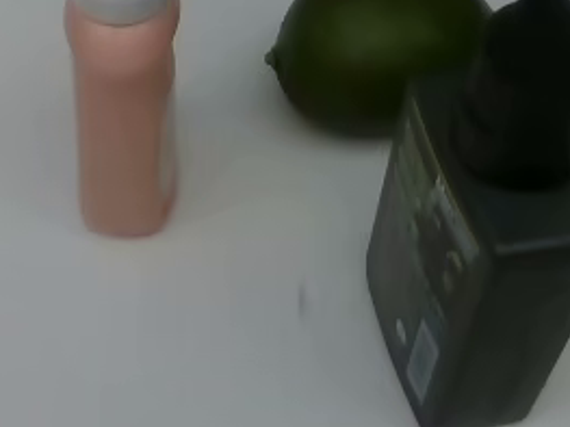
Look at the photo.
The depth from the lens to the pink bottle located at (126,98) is thirty-seven centimetres.
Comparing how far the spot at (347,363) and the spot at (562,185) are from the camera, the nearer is the spot at (562,185).
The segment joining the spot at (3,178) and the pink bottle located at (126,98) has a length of nine centimetres.
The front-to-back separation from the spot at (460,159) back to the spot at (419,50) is eleven centimetres.
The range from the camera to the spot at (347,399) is forty-one centimetres.
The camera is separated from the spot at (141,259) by forty-three centimetres.
